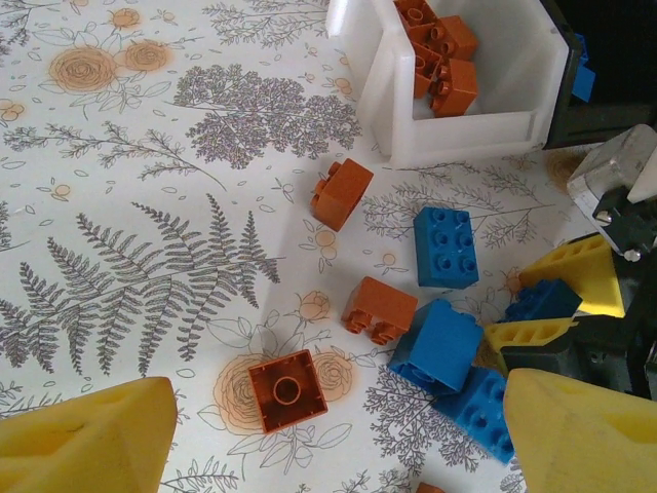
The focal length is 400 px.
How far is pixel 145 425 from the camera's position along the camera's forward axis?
0.082m

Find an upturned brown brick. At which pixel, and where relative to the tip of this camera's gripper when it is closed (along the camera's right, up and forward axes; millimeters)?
(287, 388), offset (-23, -35, 102)

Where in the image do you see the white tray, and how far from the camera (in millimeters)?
(452,128), 255 millimeters

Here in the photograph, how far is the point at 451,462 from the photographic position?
216 millimetres

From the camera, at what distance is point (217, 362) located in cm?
21.2

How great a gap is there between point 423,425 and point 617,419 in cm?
16.6

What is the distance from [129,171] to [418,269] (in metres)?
0.190

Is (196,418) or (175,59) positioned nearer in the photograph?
(196,418)

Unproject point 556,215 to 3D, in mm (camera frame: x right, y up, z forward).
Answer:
(170, 24, 301)

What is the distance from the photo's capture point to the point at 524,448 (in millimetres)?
86

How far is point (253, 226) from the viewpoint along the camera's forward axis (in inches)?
9.71

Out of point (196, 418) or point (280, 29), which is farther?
point (280, 29)

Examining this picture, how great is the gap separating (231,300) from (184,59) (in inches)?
7.22

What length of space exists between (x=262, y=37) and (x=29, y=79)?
0.161 meters

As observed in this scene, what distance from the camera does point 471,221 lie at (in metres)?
0.282

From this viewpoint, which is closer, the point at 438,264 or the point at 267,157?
the point at 438,264

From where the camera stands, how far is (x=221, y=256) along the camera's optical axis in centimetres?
23.5

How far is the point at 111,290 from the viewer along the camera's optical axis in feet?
0.705

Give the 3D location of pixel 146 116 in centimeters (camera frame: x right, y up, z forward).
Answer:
(-12.2, 8.6, 26.1)
